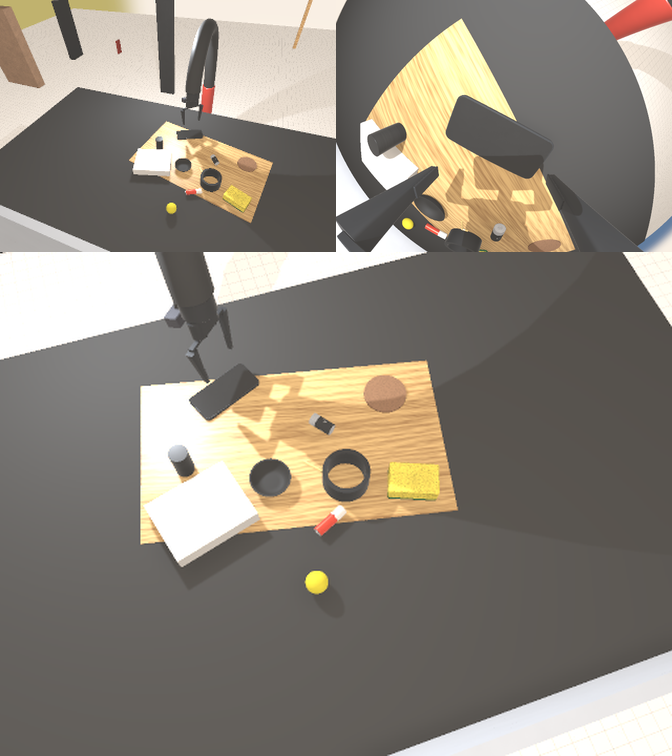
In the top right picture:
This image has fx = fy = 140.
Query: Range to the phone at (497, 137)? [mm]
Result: It's 181mm away.
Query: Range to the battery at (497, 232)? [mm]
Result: It's 224mm away.
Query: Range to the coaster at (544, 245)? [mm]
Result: It's 261mm away.
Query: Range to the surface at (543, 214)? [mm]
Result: It's 226mm away.
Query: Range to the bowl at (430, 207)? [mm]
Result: It's 262mm away.
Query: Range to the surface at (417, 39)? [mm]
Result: It's 162mm away.
